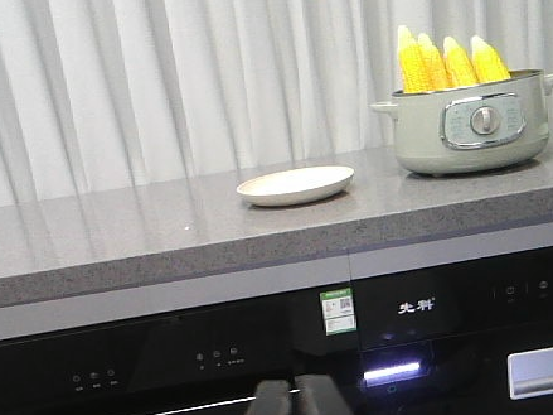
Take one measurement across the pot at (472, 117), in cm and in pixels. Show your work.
Actual span ≈ 12.4 cm
Endpoints: (467, 88), (481, 170)
Span in the image = √((481 - 467)² + (170 - 88)²) = 83 px
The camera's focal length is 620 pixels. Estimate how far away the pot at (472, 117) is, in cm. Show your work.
Distance = focal length × actual span / span in the image = 620 × 12.4 / 83 = 92.6 cm
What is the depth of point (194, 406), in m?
0.901
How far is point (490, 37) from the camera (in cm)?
140.0
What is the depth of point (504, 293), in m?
0.902
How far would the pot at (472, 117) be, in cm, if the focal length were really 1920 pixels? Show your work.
Distance = focal length × actual span / span in the image = 1920 × 12.4 / 83 = 286.8 cm
